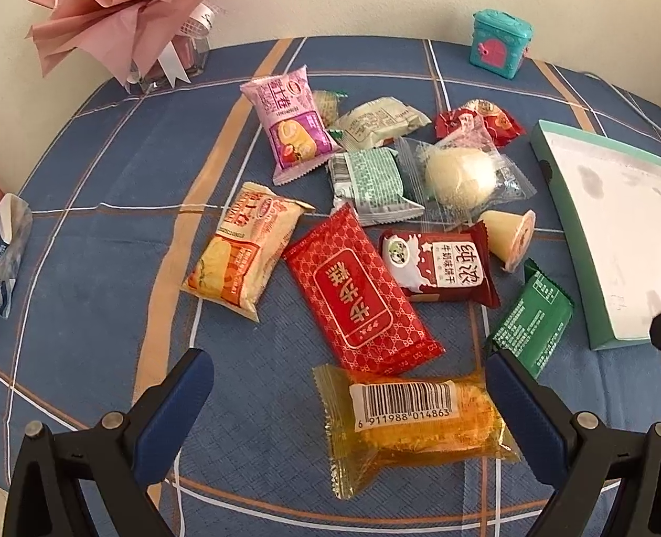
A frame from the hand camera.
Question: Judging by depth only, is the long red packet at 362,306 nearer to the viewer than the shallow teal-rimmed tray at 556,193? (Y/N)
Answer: Y

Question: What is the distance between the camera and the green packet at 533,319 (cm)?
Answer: 16.7 cm

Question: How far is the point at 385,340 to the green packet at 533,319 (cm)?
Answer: 9.3 cm

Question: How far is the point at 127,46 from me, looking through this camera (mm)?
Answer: 261 mm

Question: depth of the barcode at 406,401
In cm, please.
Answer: 13.8 cm

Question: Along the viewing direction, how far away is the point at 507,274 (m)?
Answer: 0.210 m

